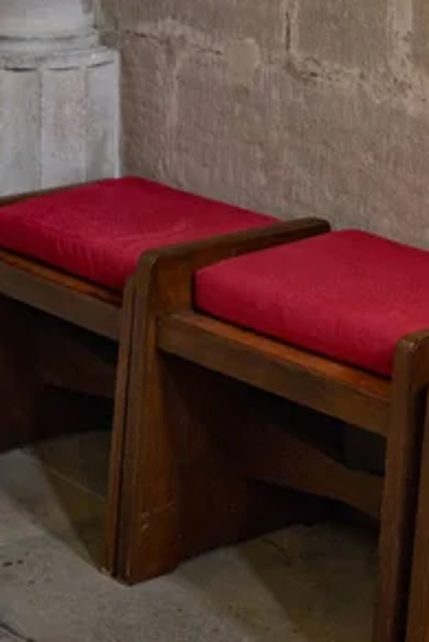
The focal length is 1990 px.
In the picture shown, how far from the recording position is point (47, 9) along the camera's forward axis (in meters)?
4.09

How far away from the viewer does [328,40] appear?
368cm

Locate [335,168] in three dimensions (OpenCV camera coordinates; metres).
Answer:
(0.23, -0.29, 3.72)

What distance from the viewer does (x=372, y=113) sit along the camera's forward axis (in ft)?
11.9

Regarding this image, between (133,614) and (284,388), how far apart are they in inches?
20.0

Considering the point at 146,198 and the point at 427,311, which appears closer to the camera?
the point at 427,311

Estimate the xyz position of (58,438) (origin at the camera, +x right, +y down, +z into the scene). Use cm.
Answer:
(-32, 24, 412)

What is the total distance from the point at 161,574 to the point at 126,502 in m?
0.15

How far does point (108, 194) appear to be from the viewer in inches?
152

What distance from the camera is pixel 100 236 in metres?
3.60

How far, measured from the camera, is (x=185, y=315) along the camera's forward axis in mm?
3357

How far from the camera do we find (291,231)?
3582 millimetres

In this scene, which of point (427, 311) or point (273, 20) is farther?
point (273, 20)

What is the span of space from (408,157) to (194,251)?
462 millimetres

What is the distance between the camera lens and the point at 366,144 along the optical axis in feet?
12.0

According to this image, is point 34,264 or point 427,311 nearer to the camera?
point 427,311

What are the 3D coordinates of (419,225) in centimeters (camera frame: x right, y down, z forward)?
(37, -17, 358)

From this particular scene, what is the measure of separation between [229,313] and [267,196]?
2.06 ft

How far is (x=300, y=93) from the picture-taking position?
3.76 meters

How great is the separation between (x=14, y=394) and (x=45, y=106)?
1.94ft

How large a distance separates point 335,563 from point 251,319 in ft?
1.80
